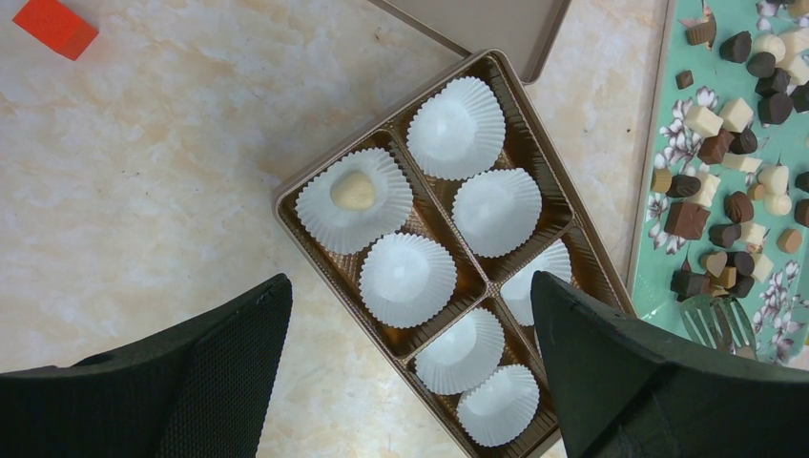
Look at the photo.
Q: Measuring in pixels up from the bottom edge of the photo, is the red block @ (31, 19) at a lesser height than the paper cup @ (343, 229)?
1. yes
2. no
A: 2. no
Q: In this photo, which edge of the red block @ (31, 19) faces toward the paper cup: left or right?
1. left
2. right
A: 2. right
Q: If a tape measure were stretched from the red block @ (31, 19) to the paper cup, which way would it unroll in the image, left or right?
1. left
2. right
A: 2. right
